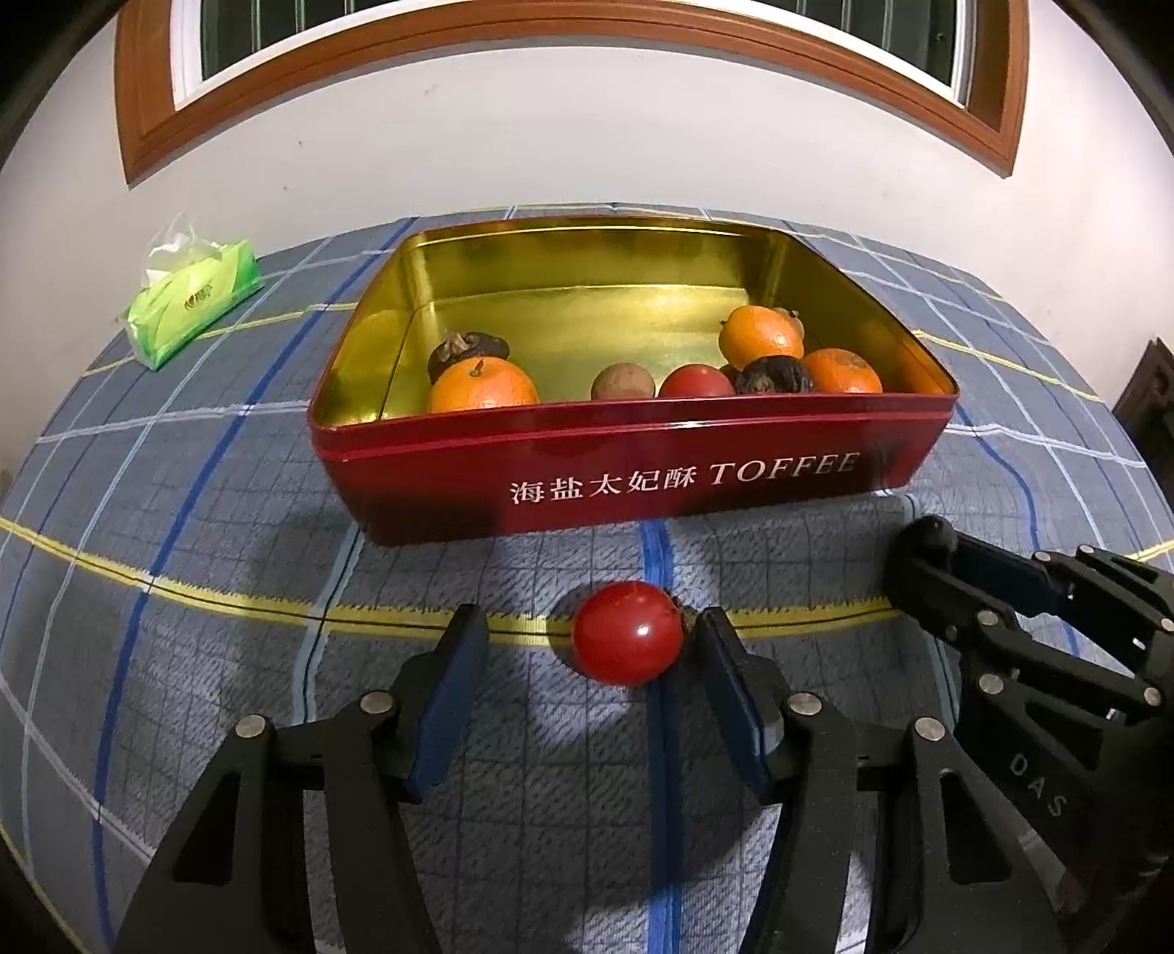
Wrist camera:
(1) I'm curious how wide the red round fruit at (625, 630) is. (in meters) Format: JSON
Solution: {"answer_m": 0.028}
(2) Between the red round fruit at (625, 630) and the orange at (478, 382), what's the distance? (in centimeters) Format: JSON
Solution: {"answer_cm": 9.4}
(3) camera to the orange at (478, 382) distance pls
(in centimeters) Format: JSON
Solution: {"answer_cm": 14.6}
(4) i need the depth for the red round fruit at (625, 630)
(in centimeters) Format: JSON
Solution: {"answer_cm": 10.4}
